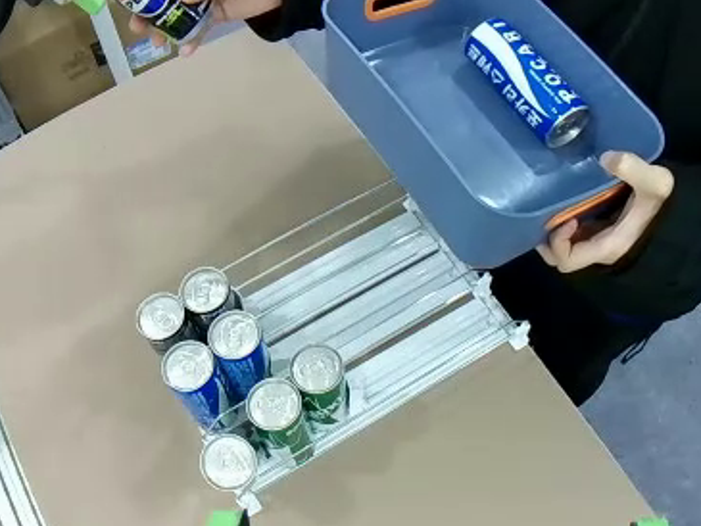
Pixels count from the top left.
The spot at pixel column 442, row 52 has a depth from the camera of 67.4 centimetres.
The actual distance between the spot at pixel column 436, row 467 and the dispenser near column 373, row 273 is close to 25.0 centimetres.
The dispenser near column 373, row 273 lies at roughly 84.3 centimetres from the camera.
The distance between the lens and the spot at pixel column 436, row 467 is 72.3 centimetres.
The spot at pixel column 6, row 68 is at a depth of 188.8 centimetres.
